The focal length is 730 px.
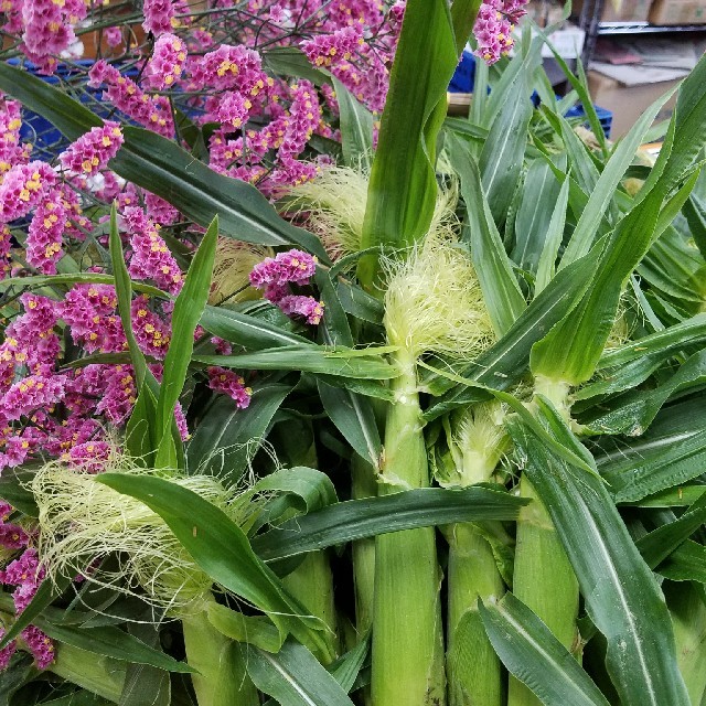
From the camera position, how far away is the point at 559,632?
64 cm

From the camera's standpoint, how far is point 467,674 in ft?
2.15

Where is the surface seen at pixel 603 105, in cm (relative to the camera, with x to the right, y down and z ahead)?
(94, -93, 275)

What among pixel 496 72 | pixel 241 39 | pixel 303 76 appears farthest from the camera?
pixel 496 72

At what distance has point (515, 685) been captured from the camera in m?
0.64

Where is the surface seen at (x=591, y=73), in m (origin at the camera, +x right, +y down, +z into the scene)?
(0.92, -1.08, 2.83)

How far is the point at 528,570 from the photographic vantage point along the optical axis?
2.11ft

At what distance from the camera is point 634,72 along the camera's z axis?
2.77 meters

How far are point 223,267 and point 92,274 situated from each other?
249 millimetres

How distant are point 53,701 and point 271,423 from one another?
0.35 meters

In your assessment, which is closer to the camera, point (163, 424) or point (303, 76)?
point (163, 424)

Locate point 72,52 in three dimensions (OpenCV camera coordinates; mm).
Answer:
(-387, -415, 1010)

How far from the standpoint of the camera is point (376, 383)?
0.72 metres

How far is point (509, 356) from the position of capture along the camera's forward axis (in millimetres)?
685

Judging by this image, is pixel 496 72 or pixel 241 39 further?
pixel 496 72

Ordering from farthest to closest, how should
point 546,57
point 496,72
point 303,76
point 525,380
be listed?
point 546,57 > point 496,72 > point 303,76 > point 525,380

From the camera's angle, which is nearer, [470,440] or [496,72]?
[470,440]

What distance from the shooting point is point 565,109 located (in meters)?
1.31

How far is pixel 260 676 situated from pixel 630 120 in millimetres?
2665

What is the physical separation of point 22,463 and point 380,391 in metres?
0.35

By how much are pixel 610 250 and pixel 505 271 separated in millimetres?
125

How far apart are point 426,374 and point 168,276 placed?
10.6 inches

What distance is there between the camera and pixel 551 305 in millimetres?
660
